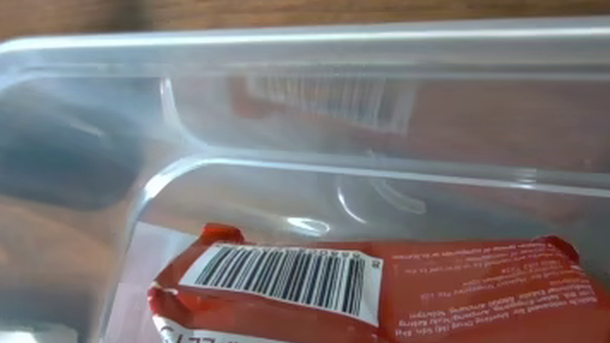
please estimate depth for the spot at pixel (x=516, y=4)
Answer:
5.8 inches
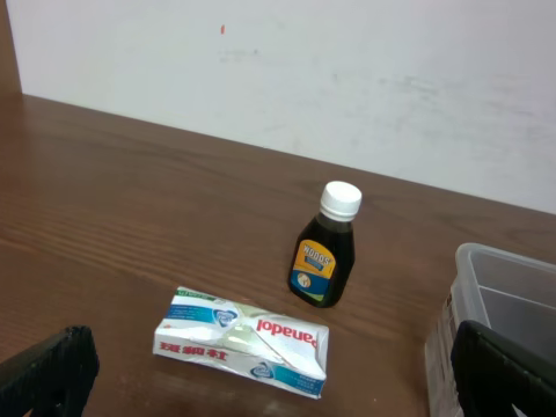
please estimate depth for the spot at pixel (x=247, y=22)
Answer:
21.1 inches
